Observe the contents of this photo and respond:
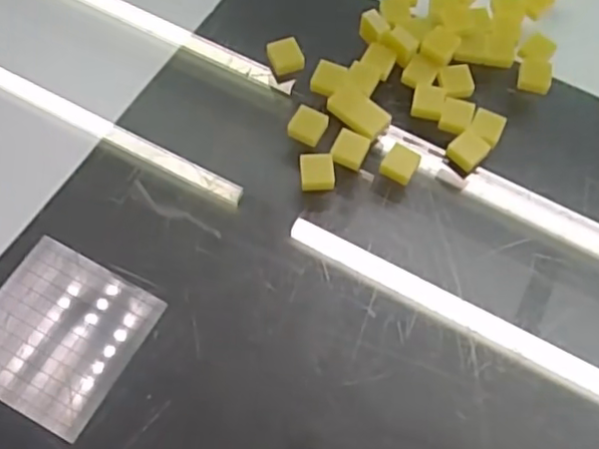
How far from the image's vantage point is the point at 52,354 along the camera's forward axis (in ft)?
7.796

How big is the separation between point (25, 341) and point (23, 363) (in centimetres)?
8.0

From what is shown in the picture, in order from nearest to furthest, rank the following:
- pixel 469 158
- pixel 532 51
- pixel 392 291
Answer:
pixel 469 158, pixel 532 51, pixel 392 291

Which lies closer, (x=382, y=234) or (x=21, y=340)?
(x=382, y=234)

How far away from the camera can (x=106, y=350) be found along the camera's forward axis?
2393 millimetres

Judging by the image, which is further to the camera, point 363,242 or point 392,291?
point 363,242

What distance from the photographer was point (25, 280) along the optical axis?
2405mm

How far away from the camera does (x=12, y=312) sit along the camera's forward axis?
7.782ft

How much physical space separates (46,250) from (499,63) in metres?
2.425

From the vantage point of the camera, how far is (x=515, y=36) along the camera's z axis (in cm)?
22.8

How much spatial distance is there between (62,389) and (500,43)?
2.431 metres

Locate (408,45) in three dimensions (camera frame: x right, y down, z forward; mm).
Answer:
(38, -62, 219)

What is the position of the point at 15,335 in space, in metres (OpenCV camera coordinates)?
(-1.047, 0.409, 2.372)

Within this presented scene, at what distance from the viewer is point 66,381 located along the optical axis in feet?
7.789

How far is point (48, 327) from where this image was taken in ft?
7.911

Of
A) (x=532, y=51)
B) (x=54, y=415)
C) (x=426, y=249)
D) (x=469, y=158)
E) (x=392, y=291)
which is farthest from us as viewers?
(x=54, y=415)

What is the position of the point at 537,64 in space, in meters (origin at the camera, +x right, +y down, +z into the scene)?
(0.085, -0.057, 0.224)

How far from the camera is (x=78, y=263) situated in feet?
7.976

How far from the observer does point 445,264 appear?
1063 mm

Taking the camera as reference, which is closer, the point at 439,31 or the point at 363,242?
the point at 439,31

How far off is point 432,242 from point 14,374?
6.087 feet

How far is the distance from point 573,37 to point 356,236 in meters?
0.520

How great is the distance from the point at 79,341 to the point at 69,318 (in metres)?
0.096
